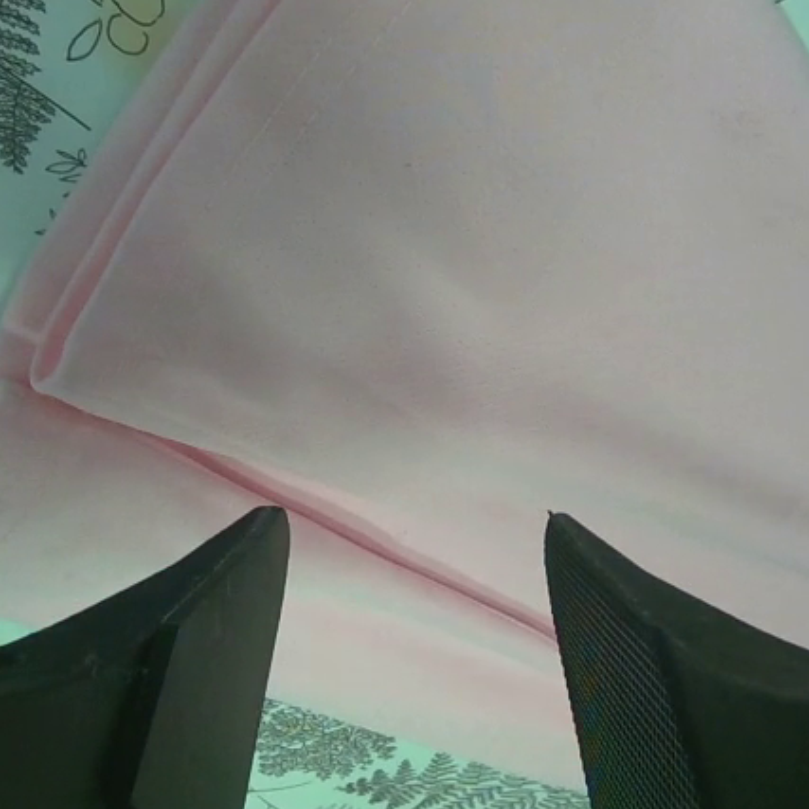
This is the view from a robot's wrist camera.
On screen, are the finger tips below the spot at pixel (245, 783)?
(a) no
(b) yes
(a) no
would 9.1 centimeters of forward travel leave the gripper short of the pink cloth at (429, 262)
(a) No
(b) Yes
(a) No
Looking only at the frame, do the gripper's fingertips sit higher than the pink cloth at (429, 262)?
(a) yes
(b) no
(b) no
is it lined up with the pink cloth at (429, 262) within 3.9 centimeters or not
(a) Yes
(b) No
(a) Yes
